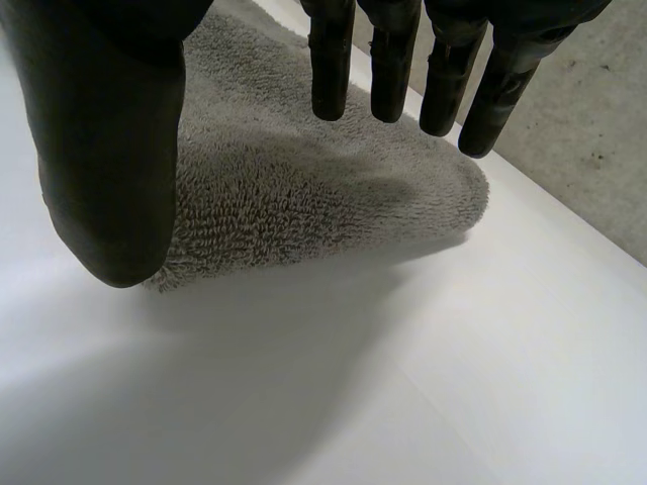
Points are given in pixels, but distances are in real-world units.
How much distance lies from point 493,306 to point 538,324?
0.152ft

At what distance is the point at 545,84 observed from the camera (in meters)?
0.572

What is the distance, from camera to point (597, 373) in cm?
34.1

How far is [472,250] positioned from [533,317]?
0.082 metres

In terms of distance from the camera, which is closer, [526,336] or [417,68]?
[526,336]

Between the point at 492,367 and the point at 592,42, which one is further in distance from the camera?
the point at 592,42

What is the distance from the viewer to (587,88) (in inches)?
21.38

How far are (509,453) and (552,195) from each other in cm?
45.1

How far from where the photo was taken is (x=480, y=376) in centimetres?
29.2

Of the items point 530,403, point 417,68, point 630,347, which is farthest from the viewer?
point 417,68

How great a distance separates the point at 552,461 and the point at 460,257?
0.578 ft

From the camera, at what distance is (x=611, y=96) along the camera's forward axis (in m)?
0.529

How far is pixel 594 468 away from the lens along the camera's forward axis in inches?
10.80

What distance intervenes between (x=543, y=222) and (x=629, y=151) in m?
0.165

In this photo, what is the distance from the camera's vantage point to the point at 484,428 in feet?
0.862

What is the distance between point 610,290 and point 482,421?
29.2 centimetres

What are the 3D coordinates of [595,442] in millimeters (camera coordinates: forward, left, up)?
(290, -203, -149)

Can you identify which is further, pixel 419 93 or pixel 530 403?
pixel 419 93

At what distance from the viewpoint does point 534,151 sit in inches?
23.51

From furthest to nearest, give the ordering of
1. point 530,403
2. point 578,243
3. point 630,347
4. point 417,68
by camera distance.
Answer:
point 417,68 → point 578,243 → point 630,347 → point 530,403

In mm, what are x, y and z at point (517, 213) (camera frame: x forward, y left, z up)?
(486, -241, 31)

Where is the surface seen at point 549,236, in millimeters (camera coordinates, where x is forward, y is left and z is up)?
(478, -277, 3)

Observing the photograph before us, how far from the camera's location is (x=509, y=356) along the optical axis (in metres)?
0.316
